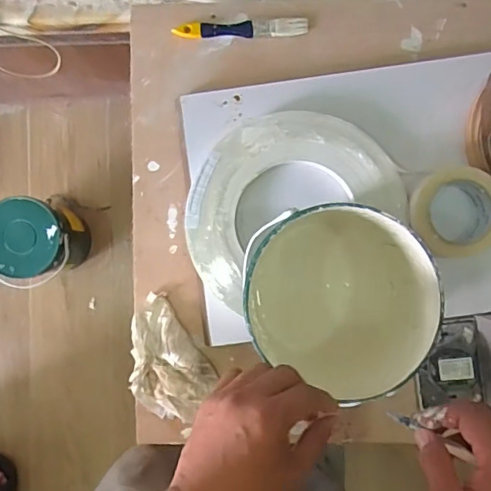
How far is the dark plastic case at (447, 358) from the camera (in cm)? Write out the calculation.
Opposite edges: (445, 320), (456, 398)
Physical size across the line of sight ≈ 10.2 cm
Size in pixels = √((456 - 445)² + (398 - 320)²) = 79 px
Focal length ≈ 500 px
Depth = focal length × physical size / size in pixels = 500 × 10.2 / 79 = 64.6 cm
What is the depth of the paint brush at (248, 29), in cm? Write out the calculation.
Opposite edges: (171, 32), (308, 26)
Physical size across the line of sight ≈ 18.6 cm
Size in pixels = √((308 - 171)² + (32 - 26)²) = 137 px
Depth = focal length × physical size / size in pixels = 500 × 18.6 / 137 = 67.9 cm
